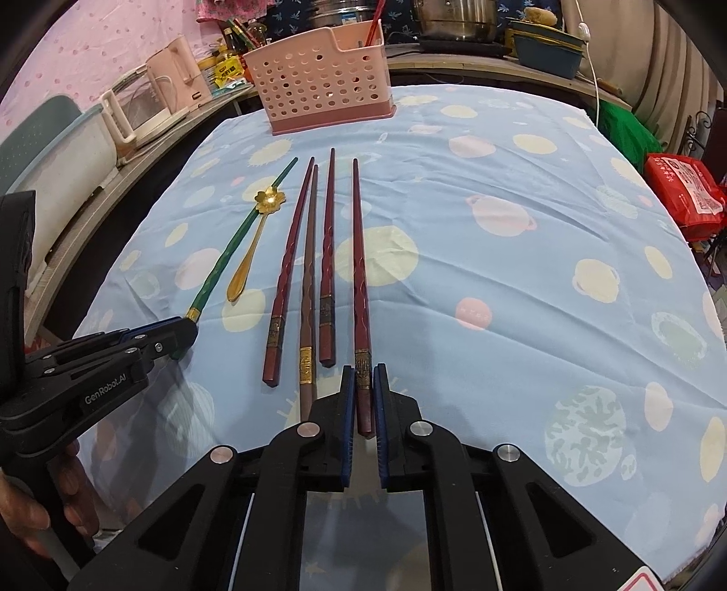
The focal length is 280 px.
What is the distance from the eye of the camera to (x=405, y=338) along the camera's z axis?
0.460 feet

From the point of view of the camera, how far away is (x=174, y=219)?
0.275 metres

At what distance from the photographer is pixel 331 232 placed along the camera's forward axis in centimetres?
19.3

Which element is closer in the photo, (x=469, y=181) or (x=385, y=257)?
(x=385, y=257)

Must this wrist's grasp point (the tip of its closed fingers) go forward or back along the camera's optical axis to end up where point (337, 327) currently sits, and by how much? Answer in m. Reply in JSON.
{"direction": "forward", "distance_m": 0.022}

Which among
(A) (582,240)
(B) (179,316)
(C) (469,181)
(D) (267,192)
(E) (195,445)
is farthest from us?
(D) (267,192)

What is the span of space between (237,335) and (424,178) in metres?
0.185

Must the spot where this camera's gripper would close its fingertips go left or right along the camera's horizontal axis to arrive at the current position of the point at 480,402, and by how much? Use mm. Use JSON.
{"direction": "right", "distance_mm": 51}

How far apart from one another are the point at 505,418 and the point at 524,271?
0.087 m

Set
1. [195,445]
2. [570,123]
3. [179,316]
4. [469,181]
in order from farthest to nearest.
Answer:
[570,123], [469,181], [179,316], [195,445]

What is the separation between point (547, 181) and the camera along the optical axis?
190 mm

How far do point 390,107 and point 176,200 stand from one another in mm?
323

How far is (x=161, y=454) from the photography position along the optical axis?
4.82 inches

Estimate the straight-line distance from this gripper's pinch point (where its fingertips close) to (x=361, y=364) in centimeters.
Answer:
1.0

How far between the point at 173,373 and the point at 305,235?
0.137 meters

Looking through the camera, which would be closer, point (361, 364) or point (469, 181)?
point (361, 364)

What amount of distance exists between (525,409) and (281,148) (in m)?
0.366

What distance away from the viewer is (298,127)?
0.340 meters

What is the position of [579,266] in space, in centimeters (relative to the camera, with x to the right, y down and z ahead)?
(13.8, -2.6, 14.2)

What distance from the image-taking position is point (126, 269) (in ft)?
0.805

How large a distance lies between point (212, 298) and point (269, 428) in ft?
0.357

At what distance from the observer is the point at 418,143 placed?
0.251m

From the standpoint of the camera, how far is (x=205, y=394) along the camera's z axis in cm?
14.2

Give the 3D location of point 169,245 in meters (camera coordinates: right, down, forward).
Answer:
(-0.209, -0.065, 0.243)

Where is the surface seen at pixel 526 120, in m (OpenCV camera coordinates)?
(0.215, -0.247, 0.269)

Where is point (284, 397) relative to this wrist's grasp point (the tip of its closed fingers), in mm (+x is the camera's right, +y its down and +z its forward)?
(-42, 10, 5)

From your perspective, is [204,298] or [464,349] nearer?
[464,349]
